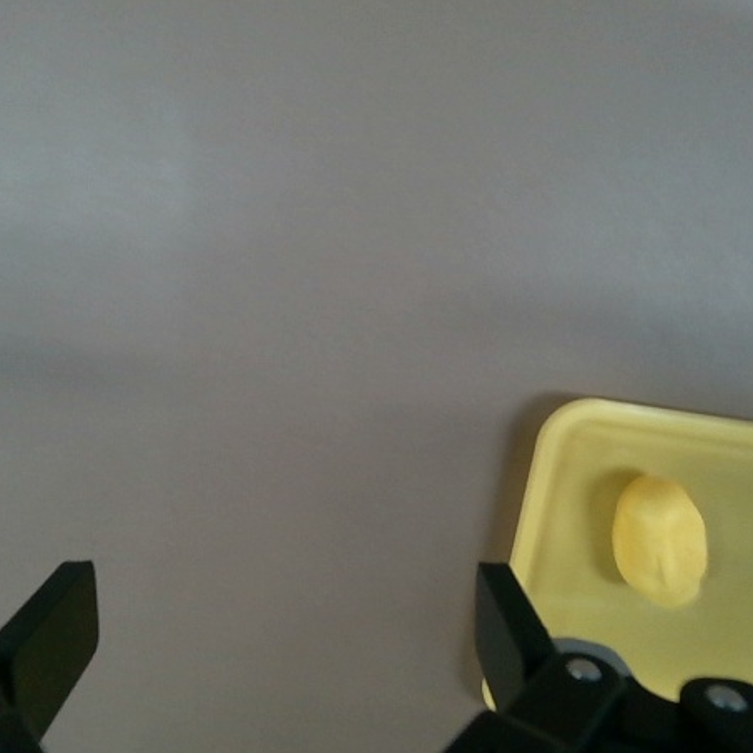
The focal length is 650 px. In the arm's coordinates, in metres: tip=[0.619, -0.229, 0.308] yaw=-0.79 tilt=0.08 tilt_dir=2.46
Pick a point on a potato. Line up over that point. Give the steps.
Potato: pixel (660, 532)
Where the gripper would land: (348, 405)
Error right in the picture ~ 0.207 m
Error up in the picture ~ -0.080 m
Picture right, in the arm's axes = (cos(yaw), sin(yaw)) = (cos(-0.79), sin(-0.79)) = (0.704, -0.710)
Picture up, in the arm's axes = (-sin(yaw), cos(yaw)) = (0.710, 0.704)
Move = error right * picture right + error up * picture up = 0.207 * (0.704, -0.710) + (-0.080) * (0.710, 0.704) = (0.089, -0.203) m
Goal = tip + move = (0.619, -0.229) + (0.089, -0.203) = (0.708, -0.432) m
Length of the move = sqrt(0.089**2 + (-0.203)**2) = 0.222 m
Lined up to begin with (within 0.02 m)? 0.222 >= 0.02, so no
